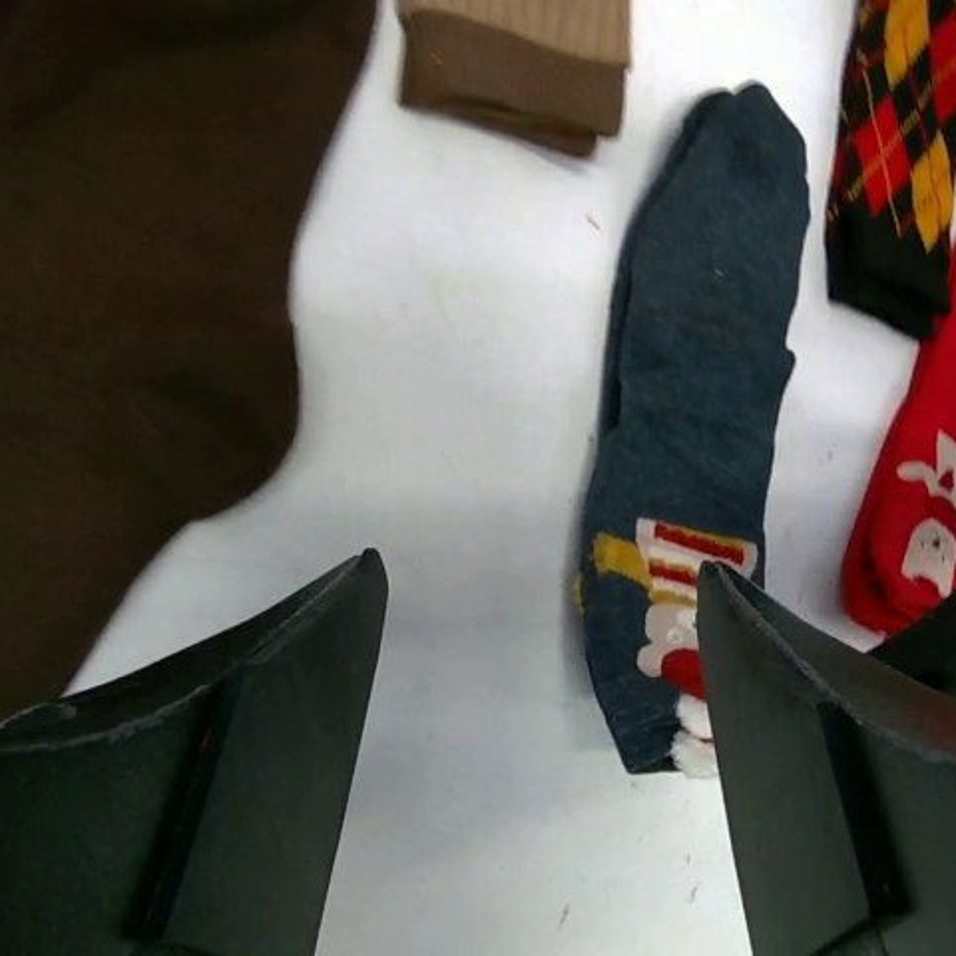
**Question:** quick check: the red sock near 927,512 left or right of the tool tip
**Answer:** From what I can see, right.

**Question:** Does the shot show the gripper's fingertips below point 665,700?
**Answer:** No.

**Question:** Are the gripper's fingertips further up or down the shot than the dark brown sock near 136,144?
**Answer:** The gripper's fingertips are further down in the shot.

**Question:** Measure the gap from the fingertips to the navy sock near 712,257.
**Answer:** Around 17.9 centimetres, I'd say.

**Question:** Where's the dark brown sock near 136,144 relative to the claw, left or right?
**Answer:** Hmm, left.

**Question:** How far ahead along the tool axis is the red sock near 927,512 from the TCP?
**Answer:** Roughly 13.5 centimetres.

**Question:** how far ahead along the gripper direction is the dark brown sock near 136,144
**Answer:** About 10.0 centimetres.

